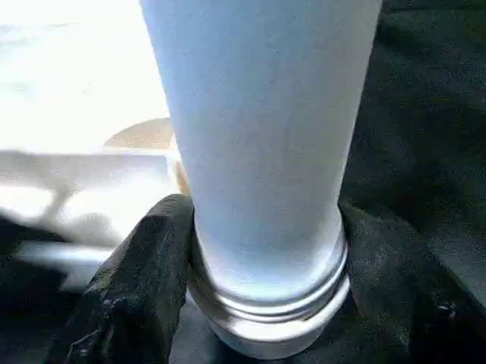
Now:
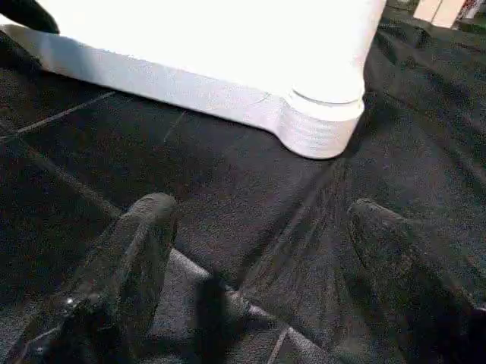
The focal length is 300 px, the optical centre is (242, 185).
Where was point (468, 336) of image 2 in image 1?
on the gripper
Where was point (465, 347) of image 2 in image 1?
on the gripper
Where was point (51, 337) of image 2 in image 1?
on the gripper
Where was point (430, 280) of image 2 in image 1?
on the gripper
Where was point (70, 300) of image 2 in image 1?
on the gripper
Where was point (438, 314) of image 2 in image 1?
on the gripper
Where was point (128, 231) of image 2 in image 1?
on the gripper
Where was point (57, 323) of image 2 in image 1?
on the gripper
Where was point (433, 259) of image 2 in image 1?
on the gripper
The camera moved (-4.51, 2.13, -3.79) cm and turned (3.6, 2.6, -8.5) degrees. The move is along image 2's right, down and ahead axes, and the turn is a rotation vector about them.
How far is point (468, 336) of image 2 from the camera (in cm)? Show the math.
Same point in image 1: it moves with the camera, so can't triangulate
Depth by eye ≈ 5.8 cm
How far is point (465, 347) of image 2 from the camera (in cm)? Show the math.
Same point in image 1: it moves with the camera, so can't triangulate
Depth by eye ≈ 5.9 cm
